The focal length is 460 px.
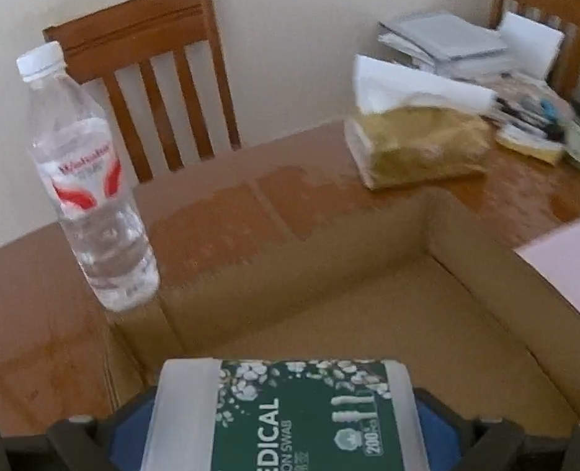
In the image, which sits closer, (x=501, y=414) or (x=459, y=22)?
(x=501, y=414)

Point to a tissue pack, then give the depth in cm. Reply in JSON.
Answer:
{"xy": [416, 141], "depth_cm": 42.7}

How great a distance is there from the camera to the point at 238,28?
1085 millimetres

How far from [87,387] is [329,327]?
7.50 inches

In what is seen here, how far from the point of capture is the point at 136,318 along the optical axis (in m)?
0.272

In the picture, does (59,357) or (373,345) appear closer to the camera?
(373,345)

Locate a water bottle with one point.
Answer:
[87,184]

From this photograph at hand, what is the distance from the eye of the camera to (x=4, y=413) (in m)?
0.303

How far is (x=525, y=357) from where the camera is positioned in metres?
0.272

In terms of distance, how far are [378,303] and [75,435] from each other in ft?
0.895

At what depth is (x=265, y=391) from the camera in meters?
0.127

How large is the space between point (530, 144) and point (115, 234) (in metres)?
0.447

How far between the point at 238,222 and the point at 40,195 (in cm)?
88.1

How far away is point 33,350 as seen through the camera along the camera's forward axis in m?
0.350

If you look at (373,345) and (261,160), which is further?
(261,160)

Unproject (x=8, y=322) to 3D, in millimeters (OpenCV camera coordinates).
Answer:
(-270, 77, 378)

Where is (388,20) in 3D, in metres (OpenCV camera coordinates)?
(0.288, -0.641, 1.241)

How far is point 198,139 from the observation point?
112.6 cm

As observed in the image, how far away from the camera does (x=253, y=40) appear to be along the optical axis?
1.120 meters

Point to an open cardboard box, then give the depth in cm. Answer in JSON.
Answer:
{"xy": [354, 315], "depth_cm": 32.6}

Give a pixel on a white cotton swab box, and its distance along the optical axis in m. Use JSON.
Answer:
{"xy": [285, 438], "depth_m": 0.114}
